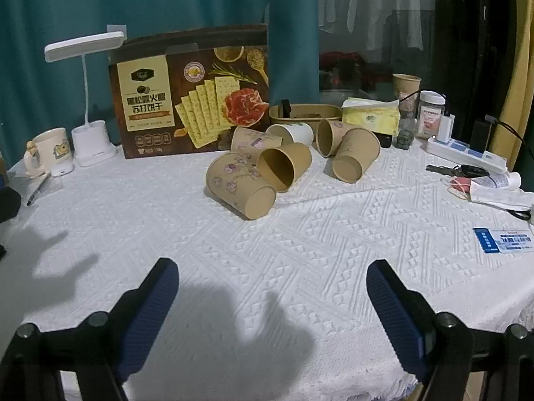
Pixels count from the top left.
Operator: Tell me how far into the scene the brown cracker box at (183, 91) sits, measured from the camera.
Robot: 0.510 meters
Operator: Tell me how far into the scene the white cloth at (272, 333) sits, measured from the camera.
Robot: 0.230 meters
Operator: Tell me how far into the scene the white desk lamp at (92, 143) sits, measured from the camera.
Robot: 0.558 meters
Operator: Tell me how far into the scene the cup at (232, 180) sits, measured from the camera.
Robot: 0.365 meters
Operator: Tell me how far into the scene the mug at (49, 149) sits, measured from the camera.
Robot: 0.492 meters
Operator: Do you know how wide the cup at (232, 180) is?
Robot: 0.061 meters
